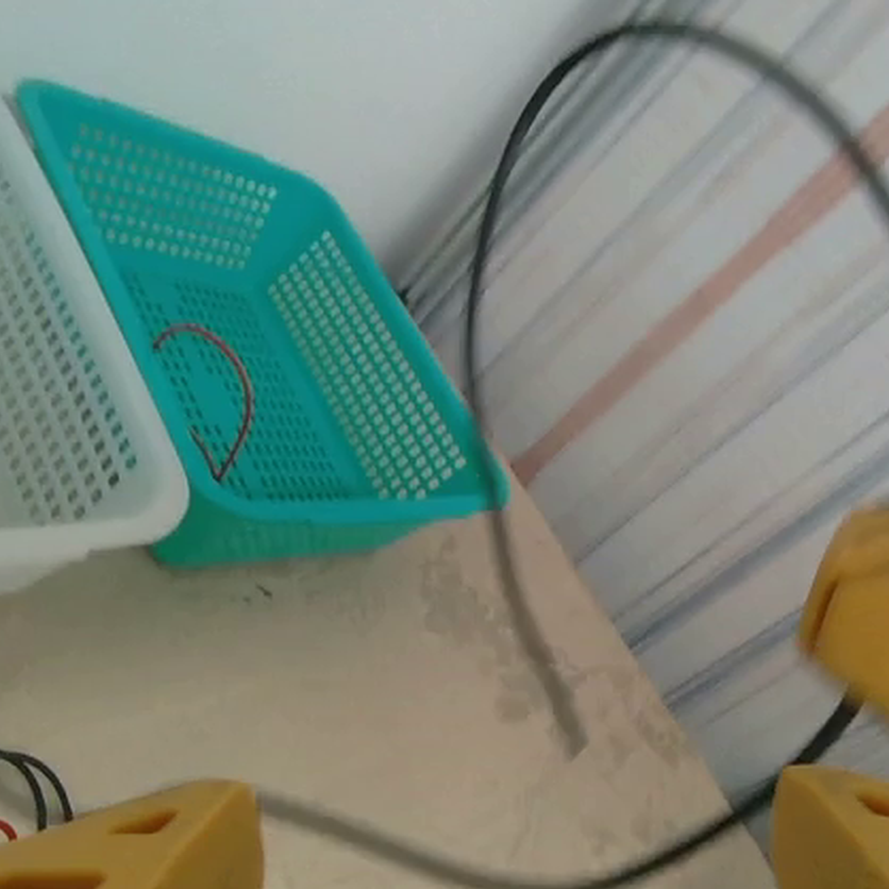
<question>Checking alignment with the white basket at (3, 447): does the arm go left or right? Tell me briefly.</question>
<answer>The white basket at (3, 447) lies to the gripper's left.</answer>
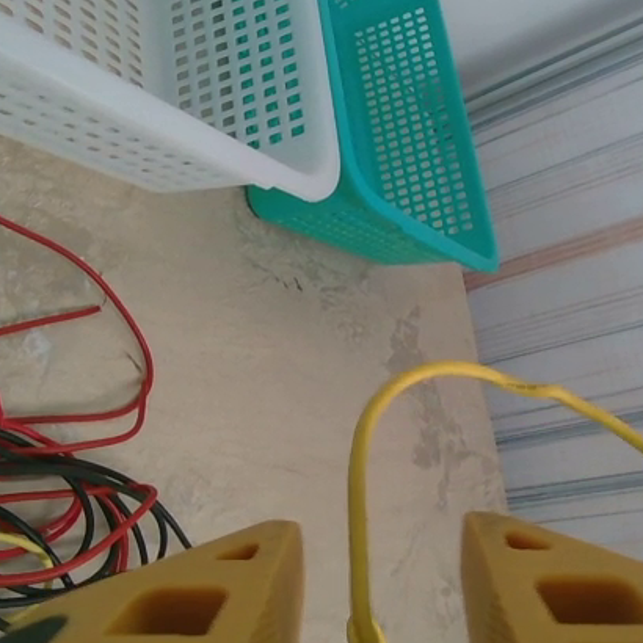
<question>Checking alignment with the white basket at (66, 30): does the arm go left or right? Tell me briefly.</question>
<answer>The white basket at (66, 30) lies to the gripper's left.</answer>
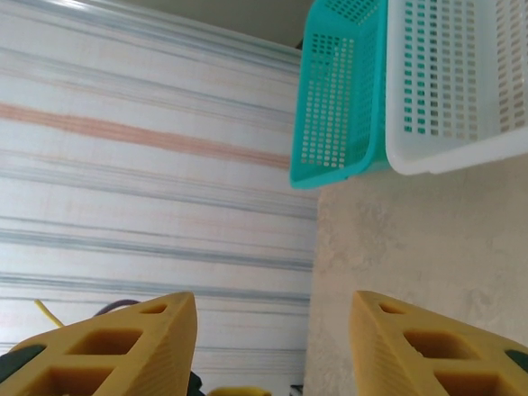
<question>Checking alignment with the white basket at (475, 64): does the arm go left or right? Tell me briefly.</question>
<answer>The white basket at (475, 64) lies to the gripper's right.</answer>
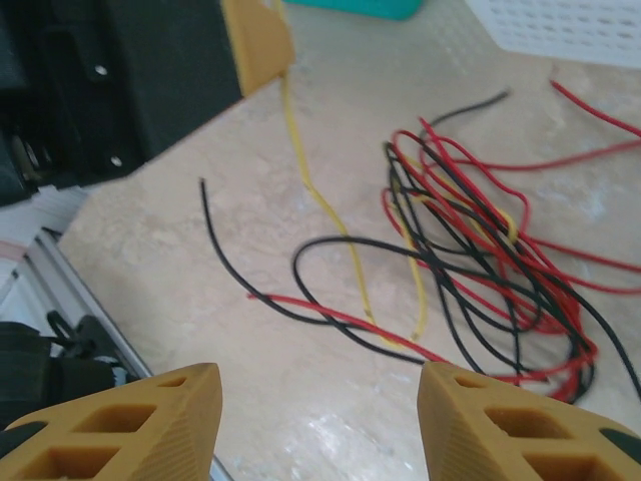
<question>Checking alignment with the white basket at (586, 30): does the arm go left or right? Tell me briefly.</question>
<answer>The white basket at (586, 30) lies to the gripper's right.</answer>
